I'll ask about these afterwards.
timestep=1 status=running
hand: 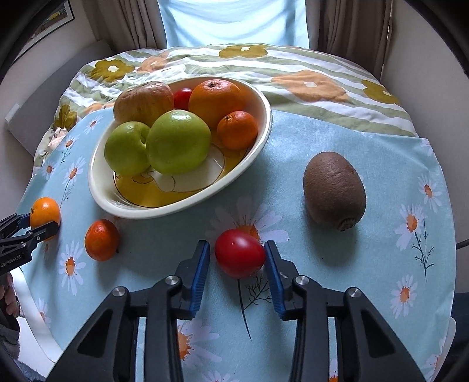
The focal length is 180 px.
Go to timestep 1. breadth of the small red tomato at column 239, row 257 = 3.0cm
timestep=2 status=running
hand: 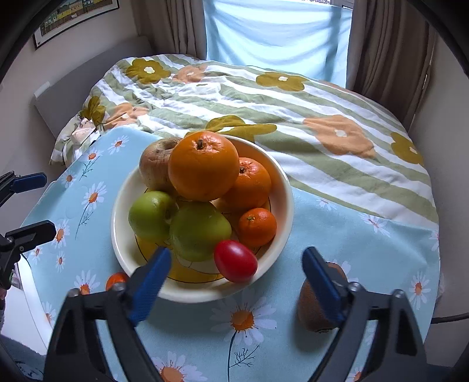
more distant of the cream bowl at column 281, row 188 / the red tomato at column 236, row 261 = the cream bowl
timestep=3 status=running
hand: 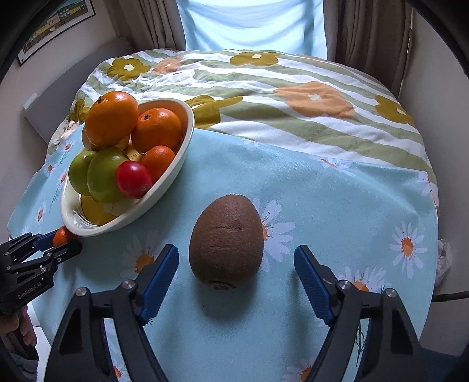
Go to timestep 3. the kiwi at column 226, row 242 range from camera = 10.2cm
